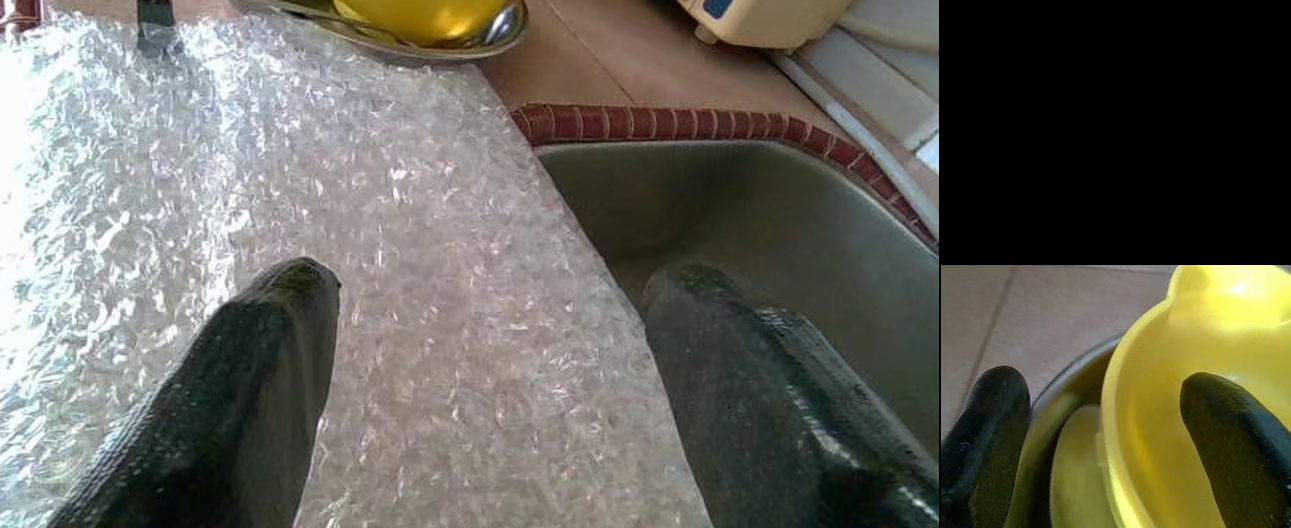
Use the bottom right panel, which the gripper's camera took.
Q1. Please tell me the depth of the spot at 994,475 as seen from the camera.
A1. 6.7 cm

Q2. distance camera the spot at 969,315
A2. 19.0 cm

Q3. Could you figure out which of the spot at 1032,271 and the yellow bowl near 1215,347 is farther away?
A3. the spot at 1032,271

Q4. How far does the camera sit from the spot at 1229,418?
A4. 7.9 cm

Q5. Depth comparison between the spot at 1001,417 and the spot at 1227,320: which is farther?
A5. the spot at 1227,320

Q6. What's the range from the camera to the spot at 1275,465?
A6. 6.5 cm

Q7. Tell me how far it is between the yellow bowl near 1215,347 and the spot at 1001,417.
A7. 10.4 cm

